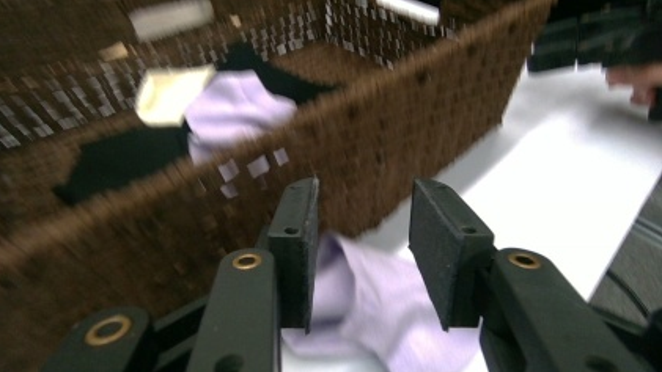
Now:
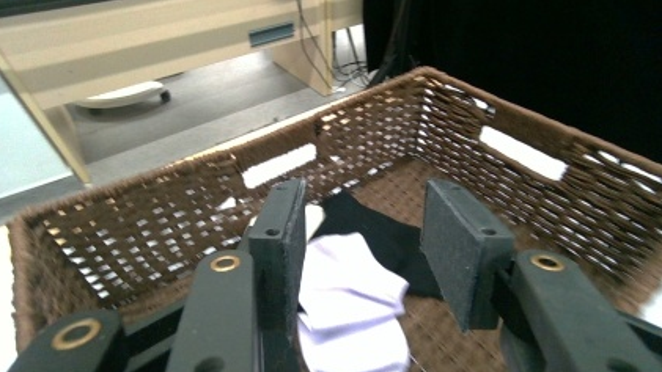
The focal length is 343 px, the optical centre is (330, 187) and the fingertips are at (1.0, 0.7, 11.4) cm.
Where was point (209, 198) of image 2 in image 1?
[94, 39]
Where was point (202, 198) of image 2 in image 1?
[82, 38]
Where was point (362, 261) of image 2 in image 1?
[255, 94]
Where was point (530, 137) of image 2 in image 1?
out of view
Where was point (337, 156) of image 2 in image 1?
[236, 16]
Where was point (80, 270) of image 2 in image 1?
out of view
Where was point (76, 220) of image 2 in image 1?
out of view
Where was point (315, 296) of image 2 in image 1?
[209, 126]
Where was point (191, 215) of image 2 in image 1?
[74, 57]
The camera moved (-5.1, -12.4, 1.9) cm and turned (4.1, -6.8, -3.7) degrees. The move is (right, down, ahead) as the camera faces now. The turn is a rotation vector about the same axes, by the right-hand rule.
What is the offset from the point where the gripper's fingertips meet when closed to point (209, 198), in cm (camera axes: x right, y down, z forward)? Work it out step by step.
Same point in image 1: (94, 39)
Lens distortion: small
With the camera's turn undone = (94, 39) rotated by (-4.1, 6.8, 3.7) degrees = (163, 64)
Parallax in y = 64 - 198 = -134 px
Pixels from centre = 64 - 187 = -123 px
Depth = (focal length × move down - pixels from centre × move ahead) / parallax = (343 × (-12.4) - (-123) × 1.9) / (-134) = (-4253.2 - (-233.7)) / (-134) = -4019.5 / (-134) = 30.0 cm
Right of the camera = (x - centre x) × depth / focal length = (209 - 330) × 30.0 / 343 = -10.6 cm
Down from the camera = (y - centre y) × depth / focal length = (198 - 187) × 30.0 / 343 = 1.0 cm
From the fingertips = (right, down, depth) - fingertips = (-10.6, 1.0, 30.0) - (1.0, 0.7, 11.4) = (-11.6, 0.3, 18.6) cm
Between the fingers? no
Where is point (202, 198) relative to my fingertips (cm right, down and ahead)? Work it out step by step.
Same point in image 1: (82, 38)
Lens distortion: small
With the camera's turn undone = (82, 38) rotated by (-4.1, 6.8, 3.7) degrees = (153, 63)
Parallax in y = 63 - 198 = -135 px
Pixels from centre = 63 - 187 = -124 px
Depth = (focal length × move down - pixels from centre × move ahead) / parallax = (343 × (-12.4) - (-124) × 1.9) / (-135) = (-4253.2 - (-235.6)) / (-135) = -4017.6 / (-135) = 29.8 cm
Right of the camera = (x - centre x) × depth / focal length = (202 - 330) × 29.8 / 343 = -11.1 cm
Down from the camera = (y - centre y) × depth / focal length = (198 - 187) × 29.8 / 343 = 1.0 cm
From the fingertips = (right, down, depth) - fingertips = (-11.1, 1.0, 29.8) - (1.0, 0.7, 11.4) = (-12.1, 0.3, 18.4) cm
Between the fingers? no
